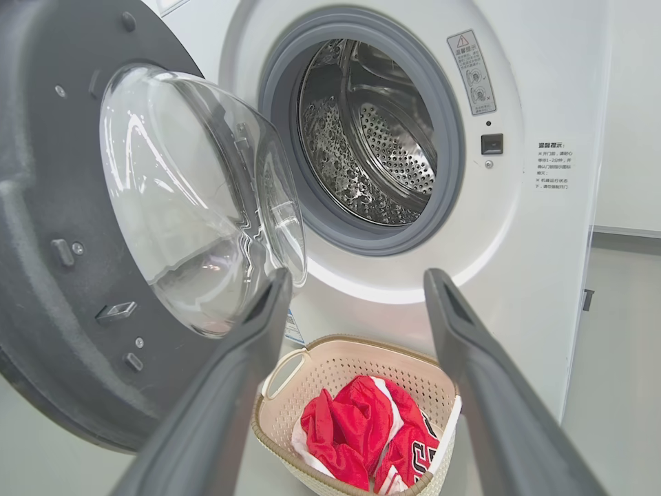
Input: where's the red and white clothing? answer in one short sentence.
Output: it's in the beige basket in front of the washing machine.
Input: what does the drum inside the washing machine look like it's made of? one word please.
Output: metal
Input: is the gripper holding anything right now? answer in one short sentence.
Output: no, the gripper is open and there's nothing between its fingers.
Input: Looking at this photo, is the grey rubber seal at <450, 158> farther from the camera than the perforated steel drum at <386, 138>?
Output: Nope
